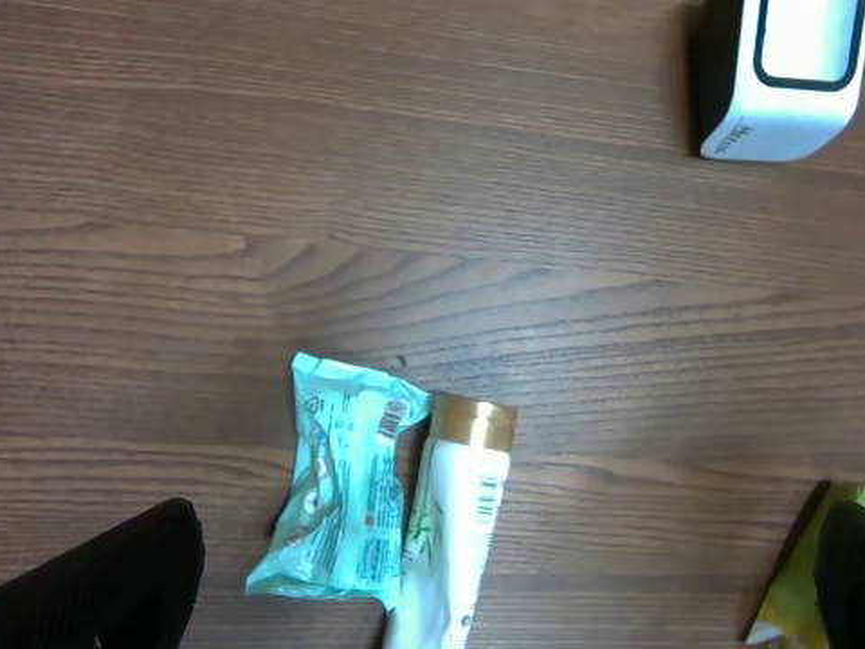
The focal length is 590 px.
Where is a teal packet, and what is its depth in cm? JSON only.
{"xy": [330, 559], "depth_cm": 30.4}
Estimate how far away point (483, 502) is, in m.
0.303
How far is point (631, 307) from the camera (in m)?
0.387
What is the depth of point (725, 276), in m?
0.403
